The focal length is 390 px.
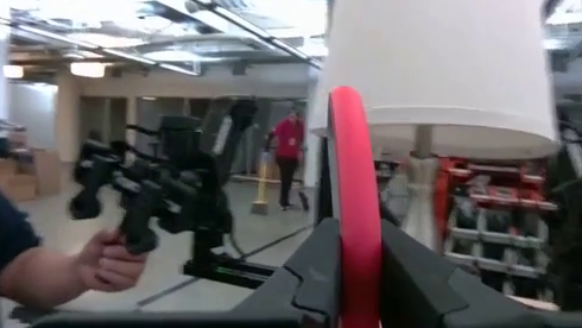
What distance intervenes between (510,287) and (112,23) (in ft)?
16.942

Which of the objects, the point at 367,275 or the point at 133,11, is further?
the point at 133,11

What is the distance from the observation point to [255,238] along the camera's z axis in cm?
361.1

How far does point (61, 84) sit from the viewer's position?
17.746 ft

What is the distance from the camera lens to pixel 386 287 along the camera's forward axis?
0.084 metres

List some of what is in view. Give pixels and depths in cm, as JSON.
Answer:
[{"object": "red-handled scissors", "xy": [356, 239], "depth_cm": 8.5}]

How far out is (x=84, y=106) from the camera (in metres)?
5.479

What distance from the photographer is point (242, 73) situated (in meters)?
5.291

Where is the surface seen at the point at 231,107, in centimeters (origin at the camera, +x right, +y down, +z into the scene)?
(-11.0, -10.5, 72.9)

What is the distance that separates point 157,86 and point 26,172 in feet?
6.190

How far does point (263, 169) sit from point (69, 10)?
298.0 centimetres

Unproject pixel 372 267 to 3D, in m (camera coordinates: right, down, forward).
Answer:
(0.018, 0.023, 0.084)

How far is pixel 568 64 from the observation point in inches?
153.45

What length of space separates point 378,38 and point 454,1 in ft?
0.237

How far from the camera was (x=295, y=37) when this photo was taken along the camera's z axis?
4759 millimetres

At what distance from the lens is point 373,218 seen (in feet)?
0.288

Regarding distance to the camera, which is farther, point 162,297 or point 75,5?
point 75,5

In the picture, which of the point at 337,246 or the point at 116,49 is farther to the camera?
the point at 116,49
